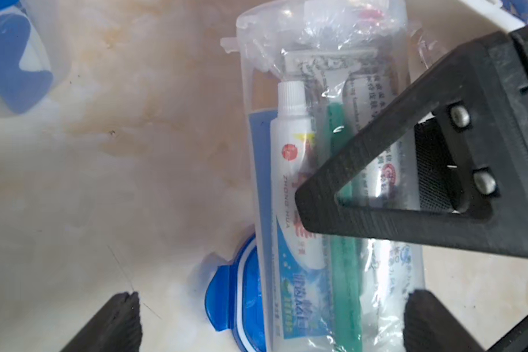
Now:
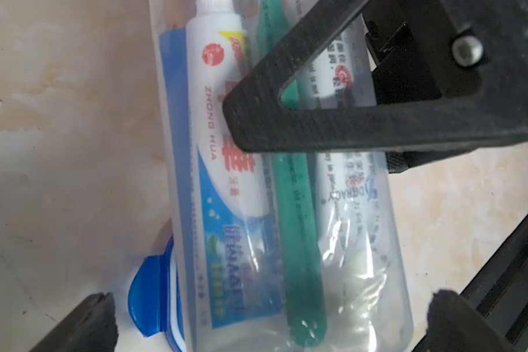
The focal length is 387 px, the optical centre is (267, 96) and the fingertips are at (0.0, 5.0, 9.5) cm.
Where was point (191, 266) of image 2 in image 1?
[271, 296]
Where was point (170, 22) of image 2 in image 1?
[257, 103]
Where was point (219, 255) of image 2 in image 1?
[290, 293]
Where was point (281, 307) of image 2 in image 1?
[330, 333]
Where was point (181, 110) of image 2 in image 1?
[266, 186]
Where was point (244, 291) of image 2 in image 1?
[306, 318]
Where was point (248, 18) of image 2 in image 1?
[316, 119]
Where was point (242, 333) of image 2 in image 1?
[303, 345]
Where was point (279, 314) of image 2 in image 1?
[329, 337]
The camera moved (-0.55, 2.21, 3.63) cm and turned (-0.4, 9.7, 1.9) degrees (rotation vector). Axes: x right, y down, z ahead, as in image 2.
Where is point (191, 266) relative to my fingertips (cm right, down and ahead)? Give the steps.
In image 1: (271, 296)
Lens distortion: small, but non-square pixels can throw off triangulation
Depth ≈ 10.4 cm
Right of the camera ≈ -2.1 cm
Down from the camera ≈ 4.3 cm
Offset = (right, down, depth) − fingertips = (-2.1, 4.3, 10.4) − (0.0, 5.0, 9.5) = (-2.1, -0.7, 0.9) cm
Between the fingers? maybe
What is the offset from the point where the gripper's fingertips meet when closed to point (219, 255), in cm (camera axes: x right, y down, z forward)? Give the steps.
In image 1: (290, 293)
Lens distortion: small, but non-square pixels can throw off triangulation
Depth ≈ 10.1 cm
Right of the camera ≈ -1.3 cm
Down from the camera ≈ 3.9 cm
Offset = (right, down, depth) − fingertips = (-1.3, 3.9, 10.1) − (0.0, 5.0, 9.5) = (-1.3, -1.1, 0.6) cm
Between the fingers? maybe
